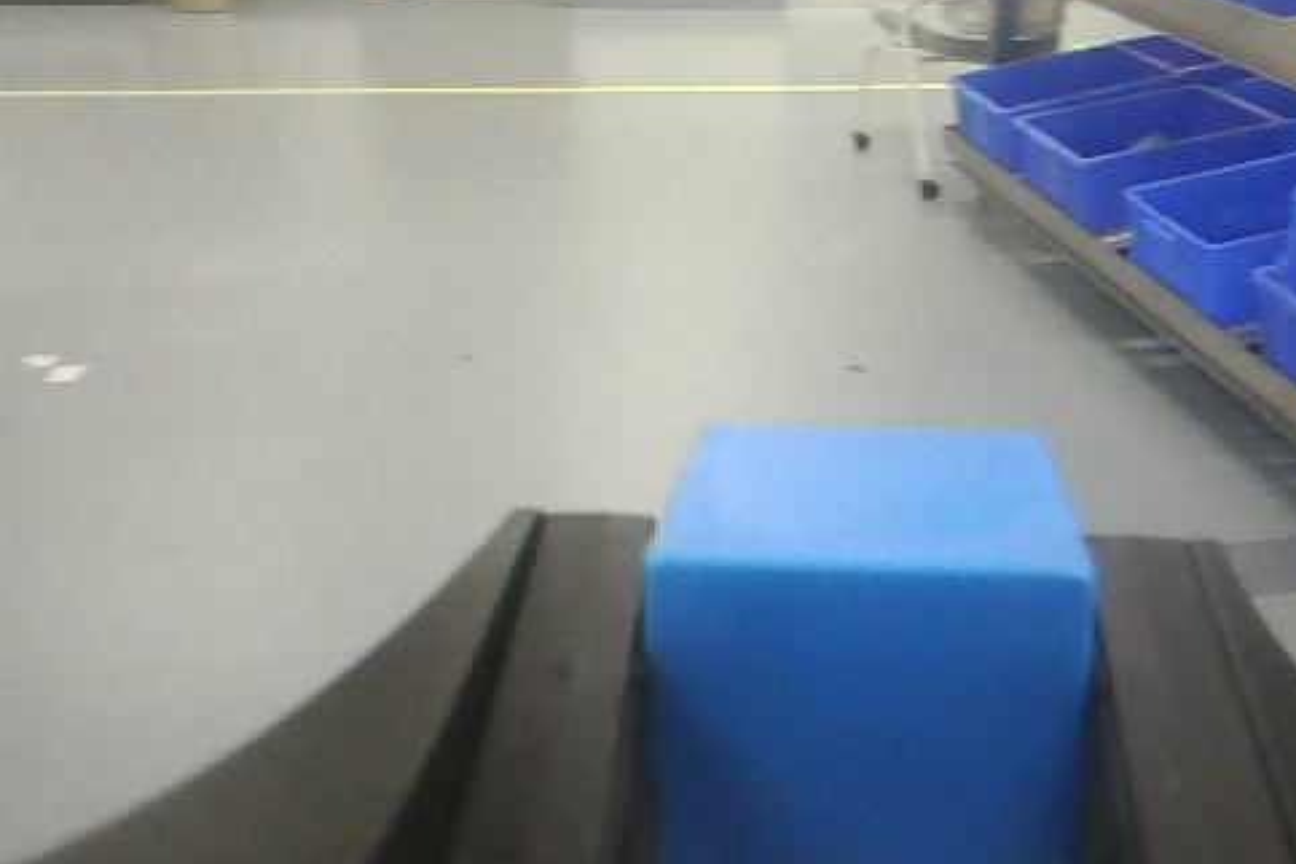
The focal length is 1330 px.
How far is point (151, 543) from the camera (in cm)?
192.9
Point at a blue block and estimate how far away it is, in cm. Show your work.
Pixel: (868, 597)
Edges: (654, 686), (1086, 696)
Size in pixels = √((1086 - 654)² + (696 - 686)²) = 432 px
True size ≈ 3.2 cm
Depth = focal length · true size / size in pixels = 1330 · 3.2 / 432 = 9.9 cm
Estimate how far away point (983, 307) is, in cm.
283.9
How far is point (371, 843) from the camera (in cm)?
7.1
